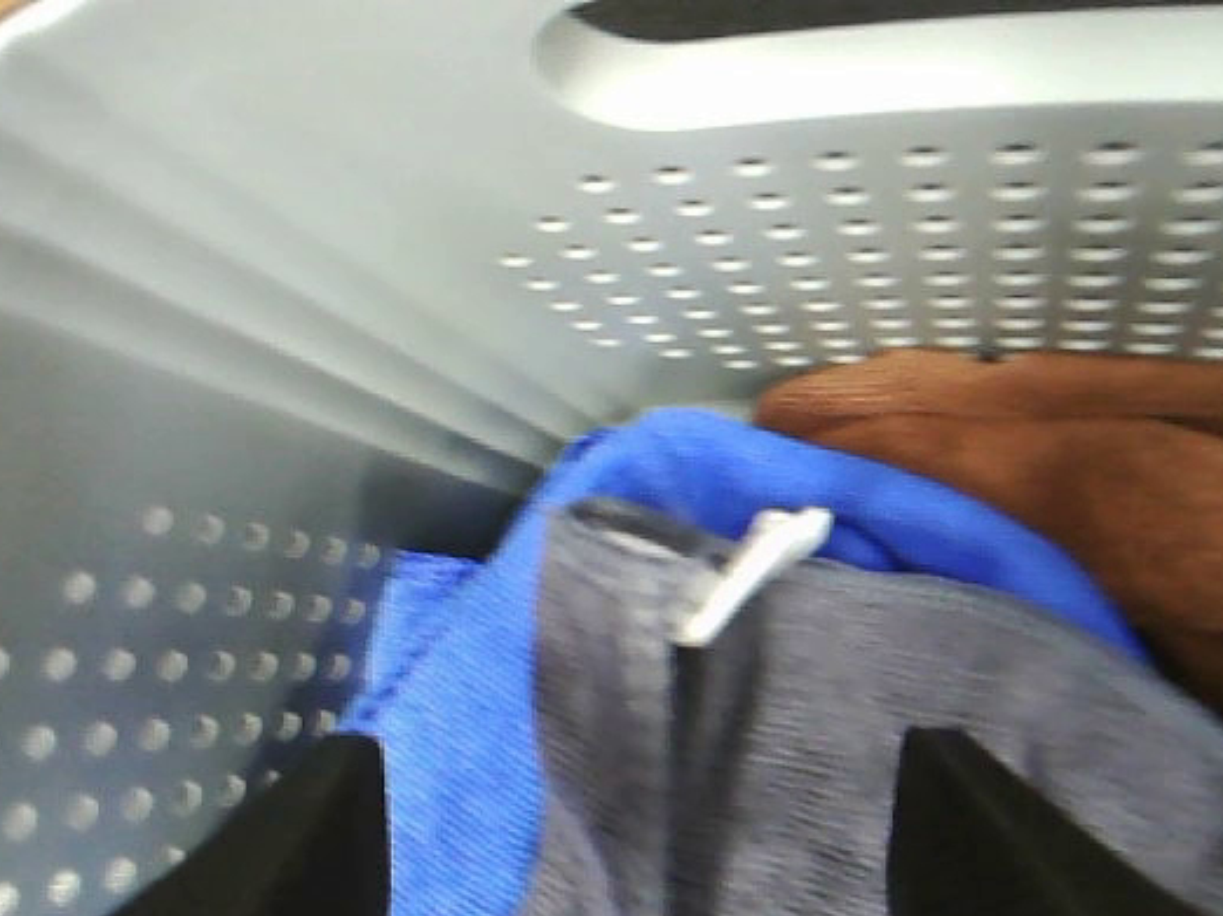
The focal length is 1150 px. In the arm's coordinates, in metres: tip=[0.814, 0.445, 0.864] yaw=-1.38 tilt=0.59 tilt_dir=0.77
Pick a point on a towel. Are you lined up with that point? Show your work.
Towel: at (781, 823)
Spot straight below the gripper: (736, 773)
Gap right in the image ≈ 0.006 m
Gap up in the image ≈ -0.007 m
Image right, in the arm's axes = (cos(yaw), sin(yaw)) = (cos(-1.38), sin(-1.38)) = (0.190, -0.982)
Image up, in the arm's axes = (-sin(yaw), cos(yaw)) = (0.982, 0.190)
Move = gap right × image right + gap up × image up = 0.006 × (0.190, -0.982) + (-0.007) × (0.982, 0.190) = (-0.006, -0.007) m
Goal = tip + move = (0.814, 0.445) + (-0.006, -0.007) = (0.808, 0.438) m
Length of the move = √((-0.006)² + (-0.007)²) = 0.009 m
Lined up (within 0.02 m)? 0.009 < 0.02, so yes
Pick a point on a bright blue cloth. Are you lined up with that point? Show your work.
Bright blue cloth: at (453, 774)
Spot straight below the gripper: (736, 773)
Gap right in the image ≈ -0.043 m
Gap up in the image ≈ -0.002 m
Image right, in the arm's axes = (cos(yaw), sin(yaw)) = (cos(-1.38), sin(-1.38)) = (0.190, -0.982)
Image up, in the arm's axes = (-sin(yaw), cos(yaw)) = (0.982, 0.190)
Move = gap right × image right + gap up × image up = -0.043 × (0.190, -0.982) + (-0.002) × (0.982, 0.190) = (-0.010, 0.042) m
Goal = tip + move = (0.814, 0.445) + (-0.010, 0.042) = (0.804, 0.487) m
Length of the move = √((-0.010)² + 0.042²) = 0.043 m
Lined up (within 0.02 m)? 0.043 ≥ 0.02, so no
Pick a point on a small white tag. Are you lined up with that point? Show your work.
Small white tag: at (743, 568)
Spot straight below the gripper: (736, 773)
Gap right in the image ≈ 0.005 m
Gap up in the image ≈ 0.027 m
Image right, in the arm's axes = (cos(yaw), sin(yaw)) = (cos(-1.38), sin(-1.38)) = (0.190, -0.982)
Image up, in the arm's axes = (-sin(yaw), cos(yaw)) = (0.982, 0.190)
Move = gap right × image right + gap up × image up = 0.005 × (0.190, -0.982) + 0.027 × (0.982, 0.190) = (0.027, 0.000) m
Goal = tip + move = (0.814, 0.445) + (0.027, 0.000) = (0.841, 0.445) m
Length of the move = √(0.027² + 0.000²) = 0.027 m
Lined up (within 0.02 m)? 0.027 ≥ 0.02, so no
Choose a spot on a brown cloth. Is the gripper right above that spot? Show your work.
Brown cloth: at (1156, 493)
Spot straight below the gripper: (736, 773)
Gap right in the image ≈ 0.059 m
Gap up in the image ≈ 0.043 m
Image right, in the arm's axes = (cos(yaw), sin(yaw)) = (cos(-1.38), sin(-1.38)) = (0.190, -0.982)
Image up, in the arm's axes = (-sin(yaw), cos(yaw)) = (0.982, 0.190)
Move = gap right × image right + gap up × image up = 0.059 × (0.190, -0.982) + 0.043 × (0.982, 0.190) = (0.053, -0.050) m
Goal = tip + move = (0.814, 0.445) + (0.053, -0.050) = (0.867, 0.395) m
Length of the move = √(0.053² + (-0.050)²) = 0.073 m
Lined up (within 0.02 m)? 0.073 ≥ 0.02, so no
